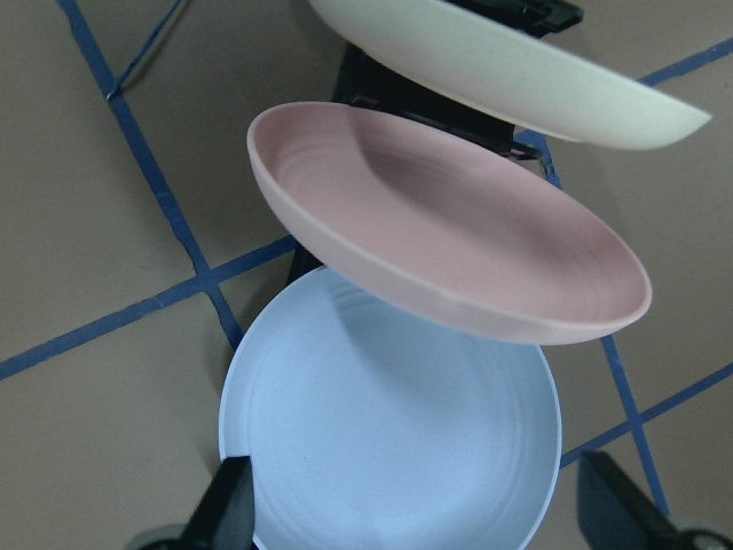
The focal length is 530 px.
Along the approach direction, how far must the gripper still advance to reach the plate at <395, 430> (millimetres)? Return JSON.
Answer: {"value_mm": 178}
